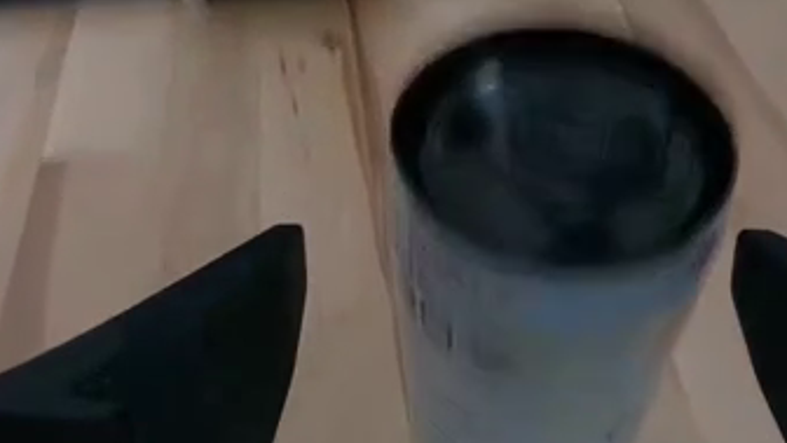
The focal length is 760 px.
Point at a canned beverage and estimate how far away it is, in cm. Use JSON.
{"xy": [551, 273], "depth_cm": 10.4}
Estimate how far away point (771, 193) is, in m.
0.310
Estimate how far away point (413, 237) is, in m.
0.117
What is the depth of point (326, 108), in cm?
34.2
